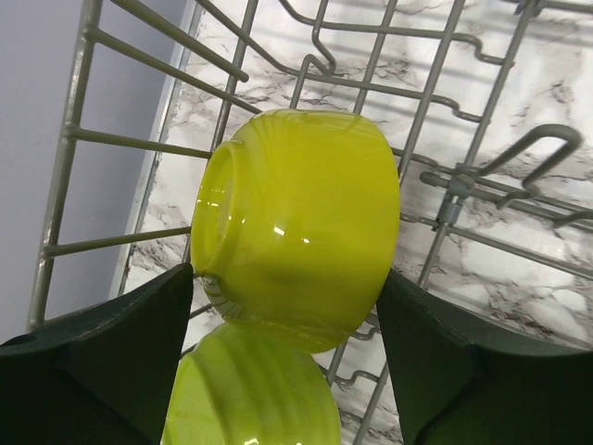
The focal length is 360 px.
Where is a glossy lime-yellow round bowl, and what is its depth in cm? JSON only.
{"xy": [296, 222], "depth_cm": 11.8}
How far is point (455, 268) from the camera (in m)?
0.227
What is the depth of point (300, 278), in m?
0.122
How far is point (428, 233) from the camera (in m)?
0.231
